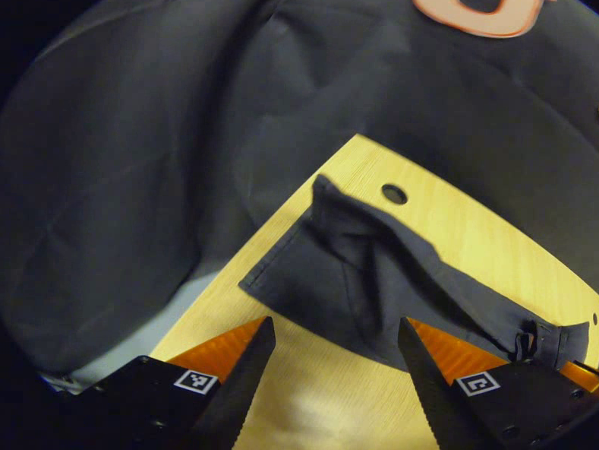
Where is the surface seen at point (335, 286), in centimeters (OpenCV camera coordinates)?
(4.1, 8.4, 27.7)

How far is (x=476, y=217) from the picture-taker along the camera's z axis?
1.415ft

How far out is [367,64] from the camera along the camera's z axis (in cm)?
42.9

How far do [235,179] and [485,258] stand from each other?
2.413 feet

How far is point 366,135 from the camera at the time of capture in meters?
0.571

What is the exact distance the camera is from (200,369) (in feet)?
0.277

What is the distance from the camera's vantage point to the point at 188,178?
2.122ft

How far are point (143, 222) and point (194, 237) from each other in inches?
11.48

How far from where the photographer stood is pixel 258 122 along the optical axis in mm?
643

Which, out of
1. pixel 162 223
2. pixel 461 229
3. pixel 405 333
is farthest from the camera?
pixel 162 223

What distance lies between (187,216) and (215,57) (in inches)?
21.71

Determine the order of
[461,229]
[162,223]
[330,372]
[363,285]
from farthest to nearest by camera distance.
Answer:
1. [162,223]
2. [461,229]
3. [363,285]
4. [330,372]

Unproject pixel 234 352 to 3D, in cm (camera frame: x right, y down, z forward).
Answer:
(-3.6, 7.3, 10.6)

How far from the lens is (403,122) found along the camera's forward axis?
48.7cm

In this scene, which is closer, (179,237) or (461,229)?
(461,229)

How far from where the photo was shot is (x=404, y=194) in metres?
0.427

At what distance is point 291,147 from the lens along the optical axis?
694mm

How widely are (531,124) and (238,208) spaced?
2.951ft

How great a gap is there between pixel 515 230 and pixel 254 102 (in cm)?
80.8

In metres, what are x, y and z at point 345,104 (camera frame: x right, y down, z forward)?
(0.104, -0.344, 0.535)

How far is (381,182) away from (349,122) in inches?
9.73

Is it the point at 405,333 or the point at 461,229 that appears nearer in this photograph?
the point at 405,333
